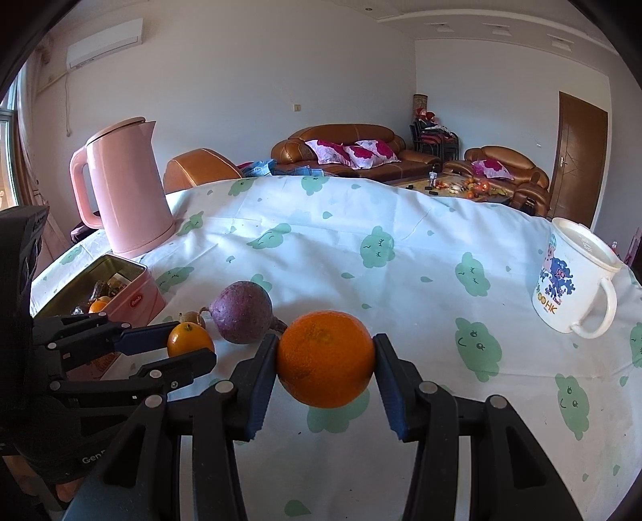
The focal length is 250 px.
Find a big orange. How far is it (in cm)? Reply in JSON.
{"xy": [326, 350], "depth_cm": 9.7}
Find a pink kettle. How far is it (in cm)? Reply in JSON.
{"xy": [137, 219], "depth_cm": 31.0}
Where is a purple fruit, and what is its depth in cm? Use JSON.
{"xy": [241, 311], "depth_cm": 17.0}
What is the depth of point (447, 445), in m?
0.047
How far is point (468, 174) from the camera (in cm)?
253.0
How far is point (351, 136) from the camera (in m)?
2.653
